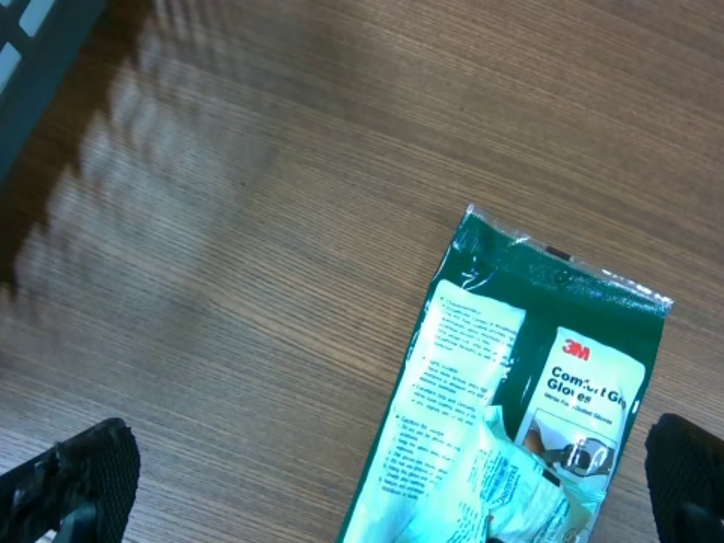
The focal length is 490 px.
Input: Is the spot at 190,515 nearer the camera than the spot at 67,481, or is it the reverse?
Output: the spot at 67,481
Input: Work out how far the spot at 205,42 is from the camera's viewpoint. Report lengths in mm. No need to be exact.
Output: 305 mm
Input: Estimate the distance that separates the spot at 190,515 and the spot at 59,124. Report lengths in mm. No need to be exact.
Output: 231 mm
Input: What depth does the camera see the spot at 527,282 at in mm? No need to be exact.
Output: 272 mm
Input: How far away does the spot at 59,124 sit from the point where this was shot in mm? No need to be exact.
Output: 293 mm
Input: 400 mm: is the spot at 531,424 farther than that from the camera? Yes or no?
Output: no
